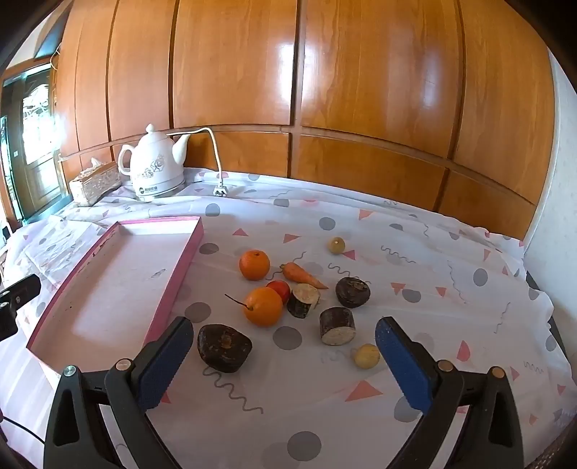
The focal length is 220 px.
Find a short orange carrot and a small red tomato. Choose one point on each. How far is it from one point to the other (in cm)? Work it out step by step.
Short orange carrot: at (301, 274), depth ≈ 28.8 cm
Small red tomato: at (280, 288), depth ≈ 25.0 cm
Gap in the image plane ≈ 2.9 cm
Depth gap = 28.8 − 25.0 = 3.8 cm
Distance = √(gap in the image plane² + depth gap²) = √(2.9² + 3.8²) = 4.8 cm
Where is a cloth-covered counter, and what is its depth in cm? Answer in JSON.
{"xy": [360, 224], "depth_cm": 40.7}
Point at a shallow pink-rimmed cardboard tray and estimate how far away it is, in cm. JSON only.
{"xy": [180, 267], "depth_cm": 26.0}
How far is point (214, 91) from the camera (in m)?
0.456
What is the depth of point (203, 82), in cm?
44.3
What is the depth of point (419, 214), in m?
0.470
